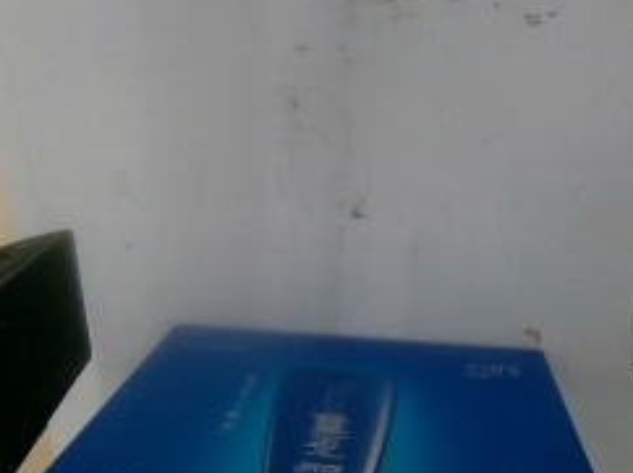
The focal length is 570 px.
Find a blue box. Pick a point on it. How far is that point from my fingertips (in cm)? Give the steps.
Where the fingertips would meet: pixel (352, 270), depth: about 11.4 cm
Blue box: pixel (362, 440), depth: about 27.6 cm
Ahead = object depth - fingertip depth = 27.6 - 11.4 = 16.2 cm
Right of the fingertips: about 1.9 cm
Down from the fingertips: about 9.4 cm
Distance = sqrt(ahead^2 + right^2 + down^2) = sqrt(16.2^2 + 1.9^2 + 9.4^2) = 18.8 cm
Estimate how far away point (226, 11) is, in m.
0.326
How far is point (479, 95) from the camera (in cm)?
31.8
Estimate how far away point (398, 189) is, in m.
0.342
